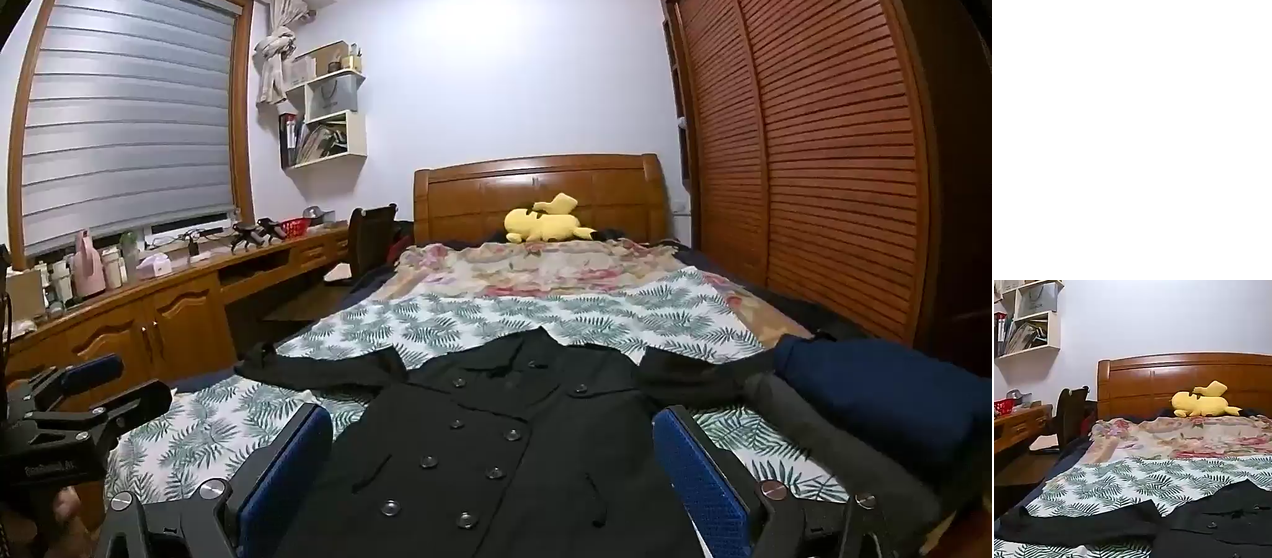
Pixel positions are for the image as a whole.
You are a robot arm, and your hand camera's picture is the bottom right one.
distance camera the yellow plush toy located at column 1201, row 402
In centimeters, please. approximately 175.6 cm
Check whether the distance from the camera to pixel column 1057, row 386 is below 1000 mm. no
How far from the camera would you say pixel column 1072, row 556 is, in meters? approximately 0.503 m
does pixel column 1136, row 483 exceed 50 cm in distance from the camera yes
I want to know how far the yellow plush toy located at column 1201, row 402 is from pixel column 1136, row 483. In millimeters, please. approximately 1045 mm
